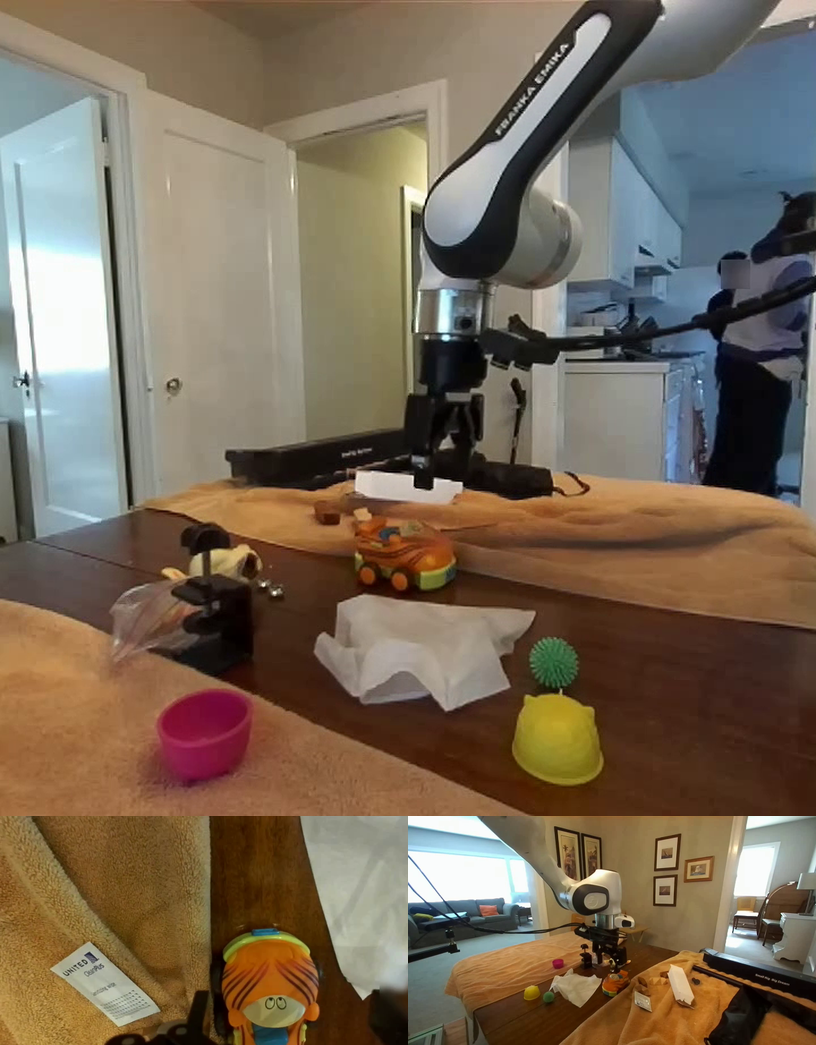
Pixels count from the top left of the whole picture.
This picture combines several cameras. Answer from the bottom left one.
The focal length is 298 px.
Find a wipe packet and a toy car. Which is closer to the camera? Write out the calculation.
Wipe packet: pixel (105, 984), depth ≈ 24.8 cm
Toy car: pixel (271, 983), depth ≈ 21.7 cm
Compare the depths: 21.7 < 24.8
Closer: toy car
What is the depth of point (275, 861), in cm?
24.0
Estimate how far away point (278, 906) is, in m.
0.25
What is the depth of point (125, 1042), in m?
0.11
